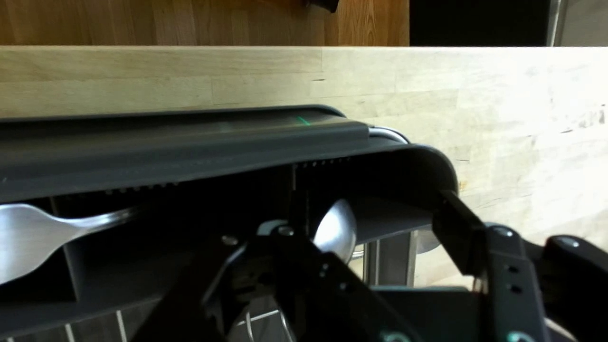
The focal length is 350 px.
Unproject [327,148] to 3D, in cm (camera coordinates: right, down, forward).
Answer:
(1.0, -1.2, 17.4)

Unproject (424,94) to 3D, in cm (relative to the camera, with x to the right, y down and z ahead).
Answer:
(12.7, -8.4, 37.6)

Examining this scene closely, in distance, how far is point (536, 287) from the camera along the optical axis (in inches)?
3.45

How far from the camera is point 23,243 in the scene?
0.384 feet

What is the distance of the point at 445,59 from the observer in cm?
37.5

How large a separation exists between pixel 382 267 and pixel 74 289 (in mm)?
219

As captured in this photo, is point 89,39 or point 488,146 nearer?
point 488,146

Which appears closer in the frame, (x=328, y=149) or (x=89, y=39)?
(x=328, y=149)

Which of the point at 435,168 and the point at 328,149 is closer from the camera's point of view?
the point at 328,149

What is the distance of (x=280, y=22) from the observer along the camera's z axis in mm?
1175

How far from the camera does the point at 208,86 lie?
27.5cm

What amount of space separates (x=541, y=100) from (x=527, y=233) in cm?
20.9

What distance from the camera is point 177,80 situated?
26.3 cm

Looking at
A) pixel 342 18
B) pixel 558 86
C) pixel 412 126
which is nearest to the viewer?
pixel 412 126

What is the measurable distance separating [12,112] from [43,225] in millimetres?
153

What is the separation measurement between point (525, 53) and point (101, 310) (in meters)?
0.501

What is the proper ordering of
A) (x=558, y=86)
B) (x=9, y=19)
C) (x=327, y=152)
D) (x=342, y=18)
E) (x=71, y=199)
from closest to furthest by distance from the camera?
(x=71, y=199) < (x=327, y=152) < (x=558, y=86) < (x=9, y=19) < (x=342, y=18)

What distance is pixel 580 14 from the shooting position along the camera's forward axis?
3.648 ft

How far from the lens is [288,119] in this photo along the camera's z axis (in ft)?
0.770

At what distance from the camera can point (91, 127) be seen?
8.00 inches

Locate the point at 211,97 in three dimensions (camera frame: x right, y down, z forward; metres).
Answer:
(-0.076, -0.060, 0.278)

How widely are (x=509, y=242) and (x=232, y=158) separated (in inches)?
4.56

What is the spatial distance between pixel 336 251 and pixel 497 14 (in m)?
1.286
